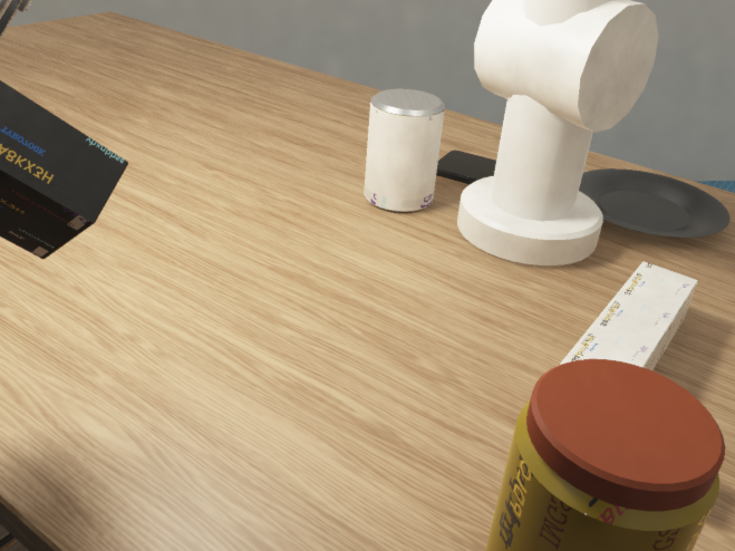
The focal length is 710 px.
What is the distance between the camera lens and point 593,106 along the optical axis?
23.18 inches

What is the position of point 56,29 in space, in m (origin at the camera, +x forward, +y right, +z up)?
(1.257, -0.548, 0.433)

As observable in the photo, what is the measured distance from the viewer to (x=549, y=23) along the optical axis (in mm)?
578

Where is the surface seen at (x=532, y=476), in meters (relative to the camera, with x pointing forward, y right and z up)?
(0.294, 0.068, -0.083)

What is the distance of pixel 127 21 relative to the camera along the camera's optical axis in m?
1.34

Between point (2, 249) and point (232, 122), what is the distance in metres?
0.38

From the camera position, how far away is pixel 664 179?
32.64 inches

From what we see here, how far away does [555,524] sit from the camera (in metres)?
0.29

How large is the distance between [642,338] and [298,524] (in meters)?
0.28

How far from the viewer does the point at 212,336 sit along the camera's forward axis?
539 millimetres

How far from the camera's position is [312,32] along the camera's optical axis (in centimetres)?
270.2

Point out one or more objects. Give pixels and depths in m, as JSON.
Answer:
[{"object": "plate", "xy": [654, 203], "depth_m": 0.793}, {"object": "jar", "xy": [601, 492], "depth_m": 0.273}, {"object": "can", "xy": [403, 150], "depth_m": 0.697}]

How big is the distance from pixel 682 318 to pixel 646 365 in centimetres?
12.0

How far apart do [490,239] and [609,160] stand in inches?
13.09

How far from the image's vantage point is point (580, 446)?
0.920ft
